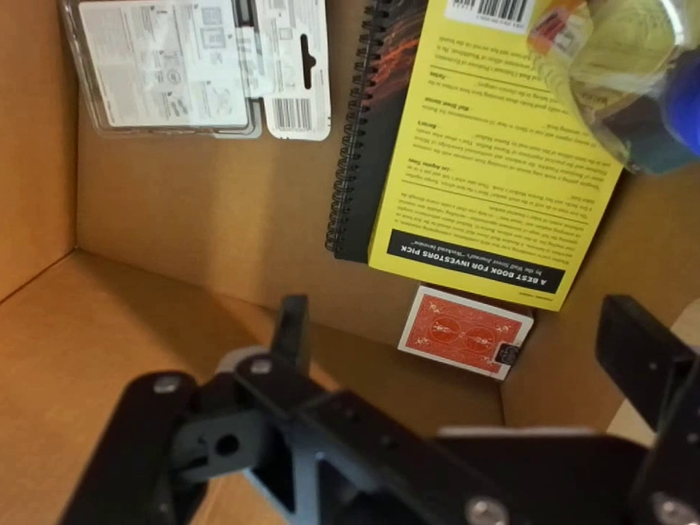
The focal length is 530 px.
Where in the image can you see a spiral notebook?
(358, 219)

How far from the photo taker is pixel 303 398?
101mm

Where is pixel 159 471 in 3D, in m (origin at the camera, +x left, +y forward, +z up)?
(0.030, 0.085, -0.033)

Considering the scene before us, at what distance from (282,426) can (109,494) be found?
3.0 centimetres

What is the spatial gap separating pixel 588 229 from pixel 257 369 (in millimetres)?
290

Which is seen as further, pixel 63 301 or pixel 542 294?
pixel 63 301

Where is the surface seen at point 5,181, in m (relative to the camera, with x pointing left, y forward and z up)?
(0.226, 0.354, 0.053)

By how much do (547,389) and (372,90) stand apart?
0.751 ft

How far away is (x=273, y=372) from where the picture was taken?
11.3cm

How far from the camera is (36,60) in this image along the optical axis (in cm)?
34.9

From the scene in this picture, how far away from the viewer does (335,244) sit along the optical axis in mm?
412

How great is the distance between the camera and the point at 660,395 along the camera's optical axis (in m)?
0.129

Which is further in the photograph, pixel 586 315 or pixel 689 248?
pixel 586 315

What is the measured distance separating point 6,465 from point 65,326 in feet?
0.381

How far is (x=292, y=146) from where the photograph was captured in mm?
390

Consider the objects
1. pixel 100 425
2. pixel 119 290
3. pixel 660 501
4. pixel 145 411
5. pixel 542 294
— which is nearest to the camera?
pixel 660 501

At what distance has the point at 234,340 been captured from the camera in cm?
41.5

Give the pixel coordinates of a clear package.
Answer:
(165, 66)

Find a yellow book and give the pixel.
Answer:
(493, 183)

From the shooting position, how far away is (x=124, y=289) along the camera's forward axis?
0.433m

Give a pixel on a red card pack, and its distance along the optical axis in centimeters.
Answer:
[464, 331], 42.2 centimeters
